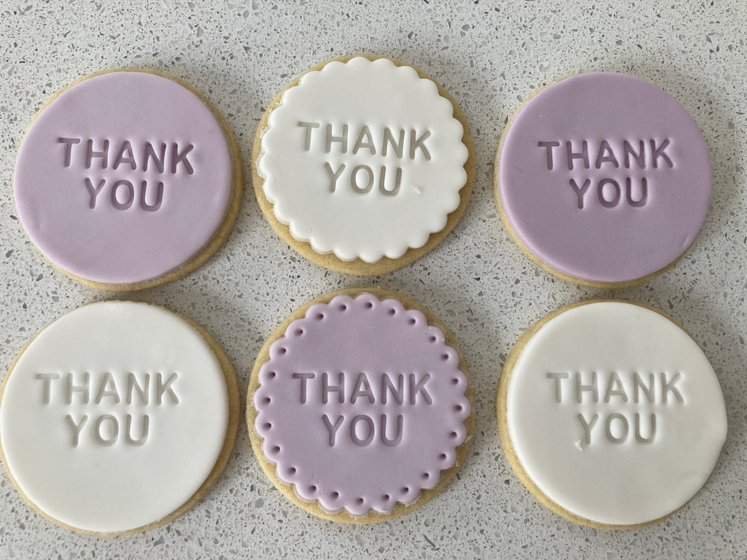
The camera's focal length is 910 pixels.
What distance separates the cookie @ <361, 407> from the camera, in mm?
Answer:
274 millimeters
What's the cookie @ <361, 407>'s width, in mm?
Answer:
71 millimeters
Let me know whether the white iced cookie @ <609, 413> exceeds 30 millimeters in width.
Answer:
yep
